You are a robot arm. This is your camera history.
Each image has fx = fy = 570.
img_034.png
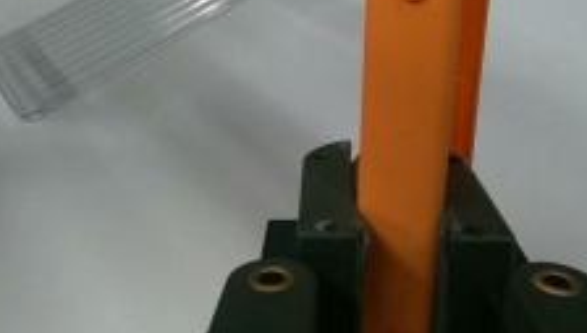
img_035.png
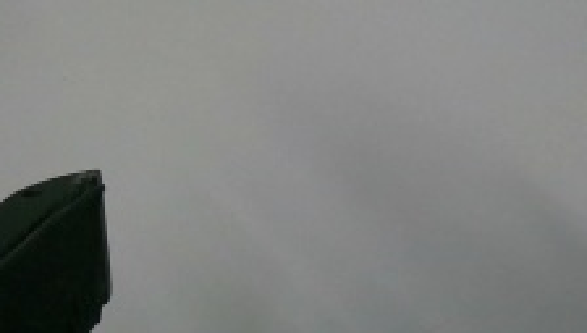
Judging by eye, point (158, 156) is 18.3 centimeters from the camera.
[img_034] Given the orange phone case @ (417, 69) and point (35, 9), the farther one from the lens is point (35, 9).
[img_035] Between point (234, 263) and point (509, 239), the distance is 7.5 centimeters.
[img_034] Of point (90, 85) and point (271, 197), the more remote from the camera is point (90, 85).
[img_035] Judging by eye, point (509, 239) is 15.2 centimeters from the camera.
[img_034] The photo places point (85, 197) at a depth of 24.3 centimeters.
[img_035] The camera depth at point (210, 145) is 18.3 centimeters.
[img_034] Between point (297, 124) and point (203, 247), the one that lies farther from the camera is point (297, 124).
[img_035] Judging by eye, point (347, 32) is 20.5 centimeters from the camera.
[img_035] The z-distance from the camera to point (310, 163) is 17.4 centimeters.
